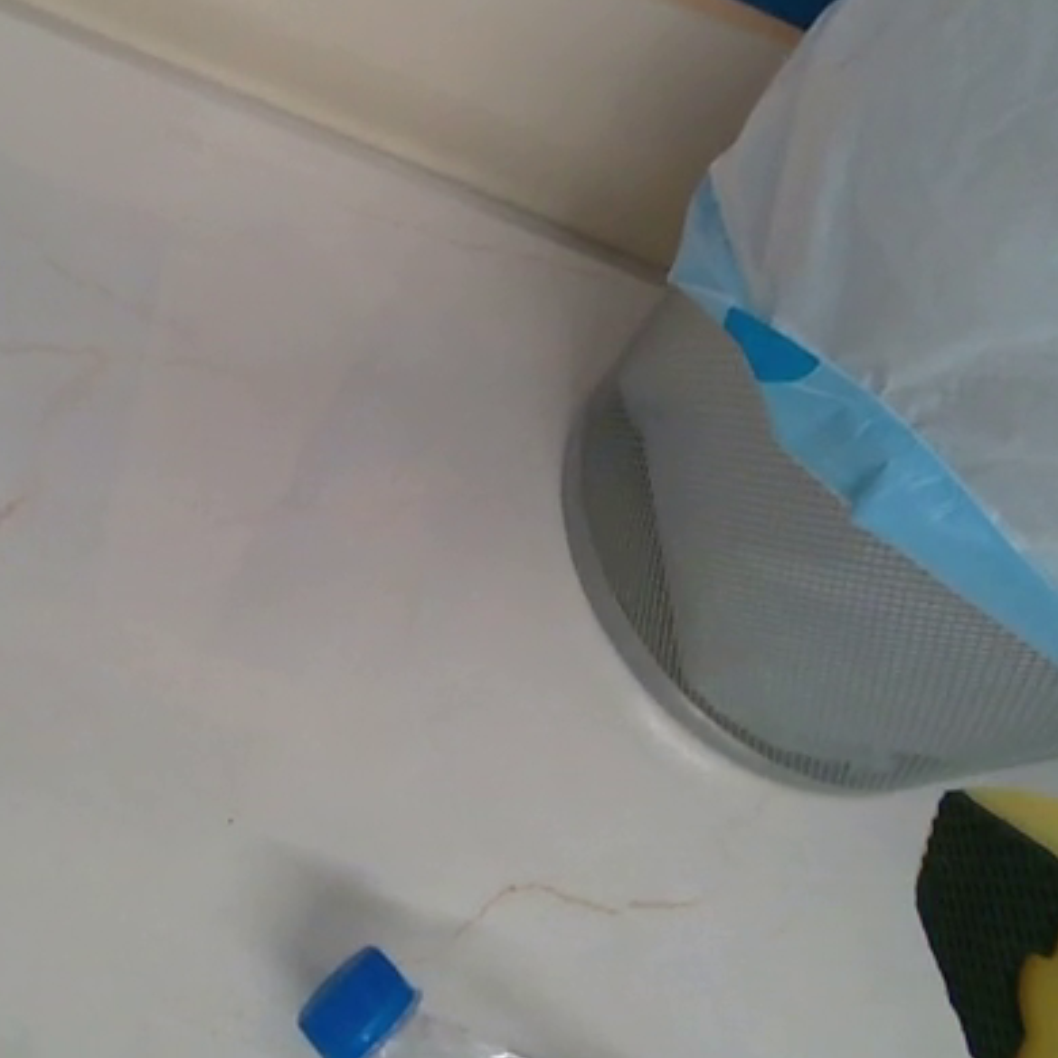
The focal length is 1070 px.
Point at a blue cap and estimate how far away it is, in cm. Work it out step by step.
Pixel: (362, 1007)
Endpoints: (315, 1051), (398, 968)
Apparent size = √((398 - 315)² + (1051 - 968)²) = 117 px
Physical size ≈ 3.0 cm
Depth = focal length × physical size / apparent size = 1070 × 3.0 / 117 = 27.4 cm
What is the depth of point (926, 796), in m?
0.420
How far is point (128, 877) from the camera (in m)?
0.316
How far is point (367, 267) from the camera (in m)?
0.464
